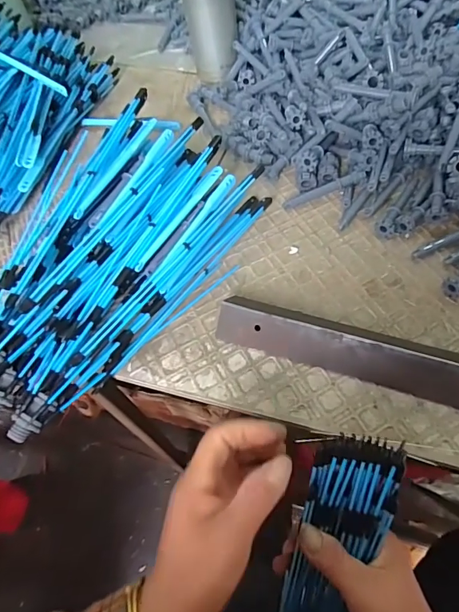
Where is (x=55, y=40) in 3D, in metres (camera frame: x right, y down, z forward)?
(-0.231, -0.356, 0.574)

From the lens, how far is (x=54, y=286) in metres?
0.35

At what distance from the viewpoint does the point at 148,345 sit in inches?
15.57

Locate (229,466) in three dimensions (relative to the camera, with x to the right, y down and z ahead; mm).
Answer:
(1, 118, 315)

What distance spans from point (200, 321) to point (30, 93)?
1.187 feet

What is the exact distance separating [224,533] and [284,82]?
500 mm

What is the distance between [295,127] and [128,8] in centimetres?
47.1

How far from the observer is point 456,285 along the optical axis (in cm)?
36.7

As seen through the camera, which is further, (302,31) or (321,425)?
(302,31)

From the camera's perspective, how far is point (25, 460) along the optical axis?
1.13 metres

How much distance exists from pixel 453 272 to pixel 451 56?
0.26m

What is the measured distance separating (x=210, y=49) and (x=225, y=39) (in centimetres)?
2.4

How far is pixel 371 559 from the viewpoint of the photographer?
297mm

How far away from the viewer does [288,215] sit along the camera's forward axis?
1.517 feet

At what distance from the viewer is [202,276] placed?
1.385 ft

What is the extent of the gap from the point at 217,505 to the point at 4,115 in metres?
0.48

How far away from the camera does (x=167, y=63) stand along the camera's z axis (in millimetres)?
656

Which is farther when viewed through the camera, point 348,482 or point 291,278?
point 291,278

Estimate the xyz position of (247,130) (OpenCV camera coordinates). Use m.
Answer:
(0.024, -0.221, 0.521)

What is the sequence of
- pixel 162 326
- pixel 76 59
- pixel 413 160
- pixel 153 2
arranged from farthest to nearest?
1. pixel 153 2
2. pixel 76 59
3. pixel 413 160
4. pixel 162 326

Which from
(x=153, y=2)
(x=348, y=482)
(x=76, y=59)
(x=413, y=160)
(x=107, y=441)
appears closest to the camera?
(x=348, y=482)

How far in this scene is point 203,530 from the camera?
9.78 inches

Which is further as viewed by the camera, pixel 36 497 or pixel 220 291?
pixel 36 497
